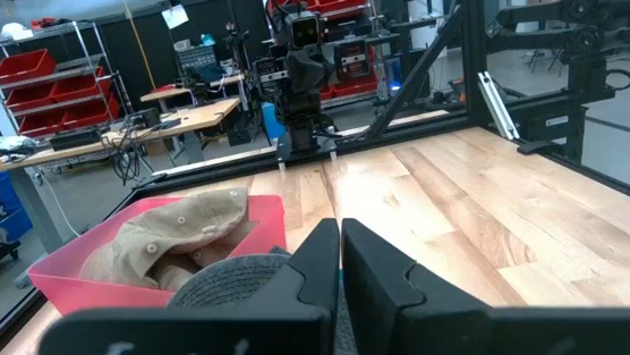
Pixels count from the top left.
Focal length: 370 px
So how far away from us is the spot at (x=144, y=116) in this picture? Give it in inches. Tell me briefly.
In this image, the depth of the spot at (x=144, y=116) is roughly 83.5 inches.
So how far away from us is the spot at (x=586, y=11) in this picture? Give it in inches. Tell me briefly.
In this image, the depth of the spot at (x=586, y=11) is roughly 27.7 inches.
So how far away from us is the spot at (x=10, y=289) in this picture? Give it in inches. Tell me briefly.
In this image, the depth of the spot at (x=10, y=289) is roughly 88.6 inches.
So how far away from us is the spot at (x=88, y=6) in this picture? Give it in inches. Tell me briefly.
In this image, the depth of the spot at (x=88, y=6) is roughly 157.4 inches.
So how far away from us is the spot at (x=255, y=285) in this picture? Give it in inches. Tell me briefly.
In this image, the depth of the spot at (x=255, y=285) is roughly 10.2 inches.
